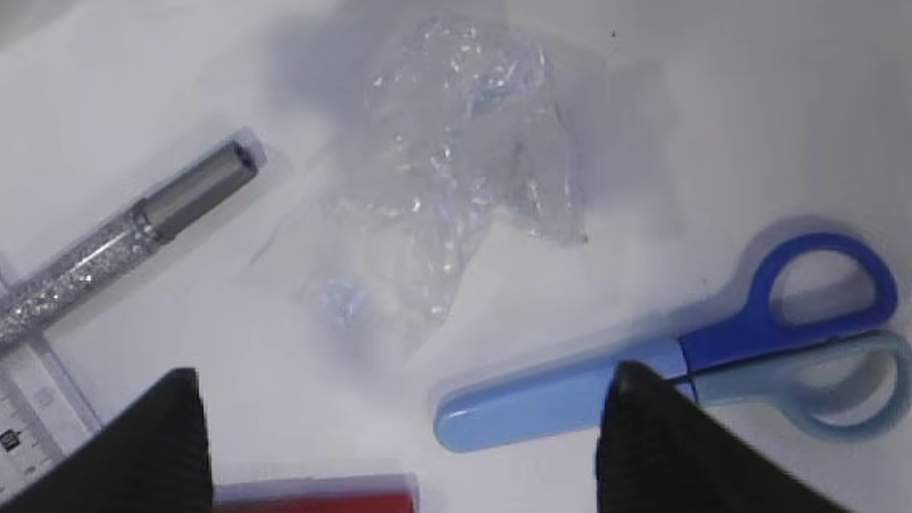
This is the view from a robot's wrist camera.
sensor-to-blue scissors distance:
199 mm
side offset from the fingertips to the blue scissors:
90 mm to the right
